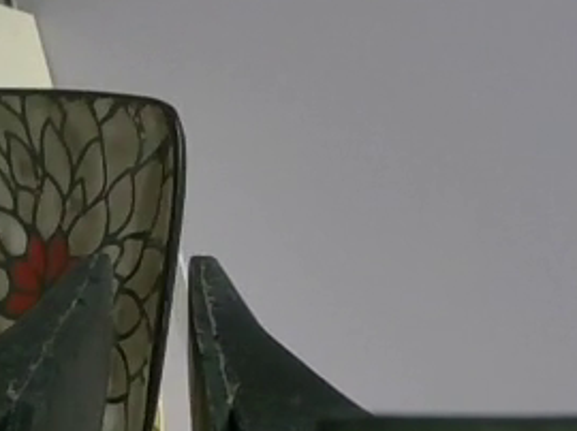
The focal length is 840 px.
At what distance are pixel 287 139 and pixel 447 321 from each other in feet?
0.410

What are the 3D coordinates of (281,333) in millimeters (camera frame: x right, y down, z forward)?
(-5, 62, 451)

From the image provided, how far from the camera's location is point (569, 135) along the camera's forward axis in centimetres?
38.1

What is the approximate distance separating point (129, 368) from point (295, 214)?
0.910ft

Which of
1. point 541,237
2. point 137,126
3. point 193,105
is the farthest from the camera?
point 193,105

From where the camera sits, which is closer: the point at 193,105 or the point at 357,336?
the point at 357,336

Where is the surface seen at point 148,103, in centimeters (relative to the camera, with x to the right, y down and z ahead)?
(-3.4, -2.7, 20.1)

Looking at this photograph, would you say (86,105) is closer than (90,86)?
Yes

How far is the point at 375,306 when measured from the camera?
1.393ft

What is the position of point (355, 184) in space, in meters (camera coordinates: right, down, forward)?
(0.033, -0.016, 0.432)

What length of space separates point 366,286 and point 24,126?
240 millimetres

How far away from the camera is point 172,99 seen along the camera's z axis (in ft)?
1.622

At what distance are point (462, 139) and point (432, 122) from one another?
17 millimetres

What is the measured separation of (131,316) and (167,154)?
0.039 m

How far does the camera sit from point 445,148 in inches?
16.11

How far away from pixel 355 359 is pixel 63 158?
0.247 metres

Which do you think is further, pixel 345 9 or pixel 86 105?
pixel 345 9

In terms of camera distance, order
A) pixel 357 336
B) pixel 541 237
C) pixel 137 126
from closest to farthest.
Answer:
1. pixel 137 126
2. pixel 541 237
3. pixel 357 336

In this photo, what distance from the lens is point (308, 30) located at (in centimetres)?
44.9

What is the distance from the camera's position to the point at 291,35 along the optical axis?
0.455 m

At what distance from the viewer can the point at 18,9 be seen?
1.778ft

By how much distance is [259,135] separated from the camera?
46.2 cm

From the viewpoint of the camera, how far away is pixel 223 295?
0.121 meters
